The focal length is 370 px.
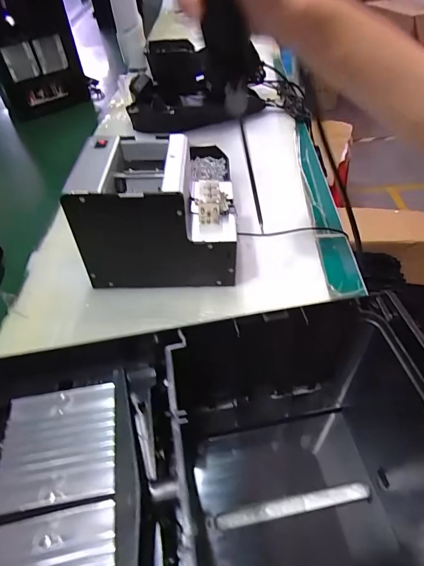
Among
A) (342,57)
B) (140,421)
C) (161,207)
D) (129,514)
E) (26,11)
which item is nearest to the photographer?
(129,514)

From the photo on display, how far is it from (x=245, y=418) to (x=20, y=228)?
36.01 inches

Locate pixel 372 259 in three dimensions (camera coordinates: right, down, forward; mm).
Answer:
(438, -65, 1004)

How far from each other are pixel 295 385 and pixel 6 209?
3.095 feet

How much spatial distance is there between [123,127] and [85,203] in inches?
19.75

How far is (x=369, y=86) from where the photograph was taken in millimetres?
294

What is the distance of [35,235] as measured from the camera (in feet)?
3.380

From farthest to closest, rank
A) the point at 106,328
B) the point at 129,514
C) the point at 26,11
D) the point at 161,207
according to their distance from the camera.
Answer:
the point at 26,11 > the point at 106,328 > the point at 161,207 > the point at 129,514

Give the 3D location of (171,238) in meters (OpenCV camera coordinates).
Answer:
(-0.045, -0.049, 0.411)

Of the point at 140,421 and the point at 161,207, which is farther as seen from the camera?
the point at 161,207

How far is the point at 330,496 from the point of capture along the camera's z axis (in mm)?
296

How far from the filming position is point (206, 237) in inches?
16.52

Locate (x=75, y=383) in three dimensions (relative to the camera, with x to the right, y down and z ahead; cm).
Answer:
(-10.1, 7.4, 27.1)

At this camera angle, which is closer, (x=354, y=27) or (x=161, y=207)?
(x=354, y=27)

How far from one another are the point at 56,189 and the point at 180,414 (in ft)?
3.099

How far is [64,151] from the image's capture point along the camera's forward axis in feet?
3.261

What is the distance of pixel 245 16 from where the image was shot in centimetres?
24.8

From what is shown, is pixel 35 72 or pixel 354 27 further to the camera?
pixel 35 72

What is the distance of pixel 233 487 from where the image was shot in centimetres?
30.2

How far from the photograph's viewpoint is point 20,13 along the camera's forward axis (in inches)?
32.99

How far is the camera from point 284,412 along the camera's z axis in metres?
0.339

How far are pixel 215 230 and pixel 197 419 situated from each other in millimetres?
209

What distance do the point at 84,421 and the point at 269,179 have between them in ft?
2.458
